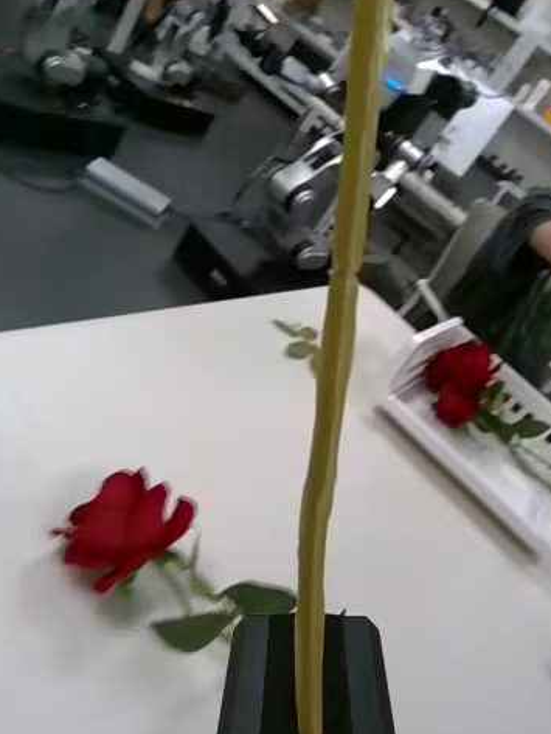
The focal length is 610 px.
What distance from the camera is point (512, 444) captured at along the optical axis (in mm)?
1029

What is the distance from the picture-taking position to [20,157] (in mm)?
2510

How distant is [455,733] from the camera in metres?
0.533

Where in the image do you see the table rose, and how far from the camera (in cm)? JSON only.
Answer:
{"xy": [126, 526], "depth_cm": 43.3}

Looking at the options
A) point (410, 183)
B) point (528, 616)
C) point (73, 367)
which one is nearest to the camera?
point (73, 367)

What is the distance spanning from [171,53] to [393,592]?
4062mm

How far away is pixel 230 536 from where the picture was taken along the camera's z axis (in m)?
0.563

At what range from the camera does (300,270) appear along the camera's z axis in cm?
268.4

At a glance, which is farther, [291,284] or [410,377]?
[291,284]

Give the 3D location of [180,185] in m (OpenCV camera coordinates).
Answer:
(-0.502, -0.969, 3.218)

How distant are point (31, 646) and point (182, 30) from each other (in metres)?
4.072

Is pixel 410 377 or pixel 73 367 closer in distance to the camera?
pixel 73 367

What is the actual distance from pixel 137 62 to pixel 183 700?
4.076 metres

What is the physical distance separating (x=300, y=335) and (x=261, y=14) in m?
1.699

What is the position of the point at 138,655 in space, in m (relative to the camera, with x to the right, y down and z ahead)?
(-0.094, 0.199, 0.437)

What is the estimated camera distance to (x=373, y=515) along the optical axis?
0.701 metres

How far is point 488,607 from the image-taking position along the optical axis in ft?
2.255

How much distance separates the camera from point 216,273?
2.429 meters

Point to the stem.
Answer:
[348, 236]
